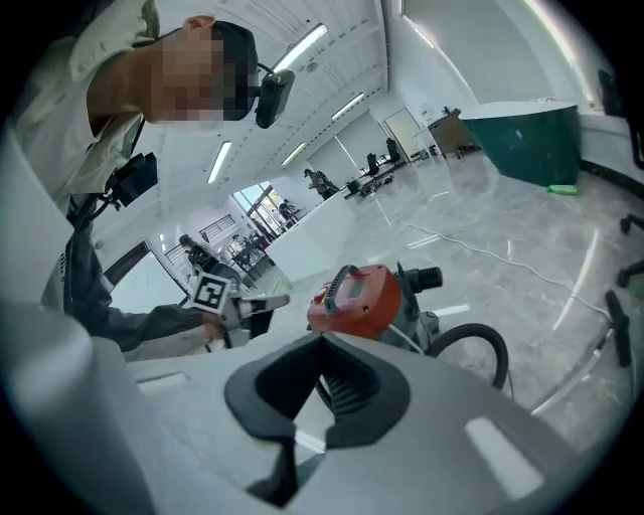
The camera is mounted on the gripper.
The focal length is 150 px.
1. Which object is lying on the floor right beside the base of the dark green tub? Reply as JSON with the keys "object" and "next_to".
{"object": "bright green item", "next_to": "dark green tub"}
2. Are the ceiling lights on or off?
On
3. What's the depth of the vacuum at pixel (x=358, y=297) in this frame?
approx. 0.32 m
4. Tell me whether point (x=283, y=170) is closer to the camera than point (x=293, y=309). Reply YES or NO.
NO
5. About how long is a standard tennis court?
A standard tennis court is about 23.77 metres (78 feet) long.
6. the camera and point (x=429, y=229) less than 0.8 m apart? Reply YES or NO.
NO
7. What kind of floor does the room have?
Shiny grey floor
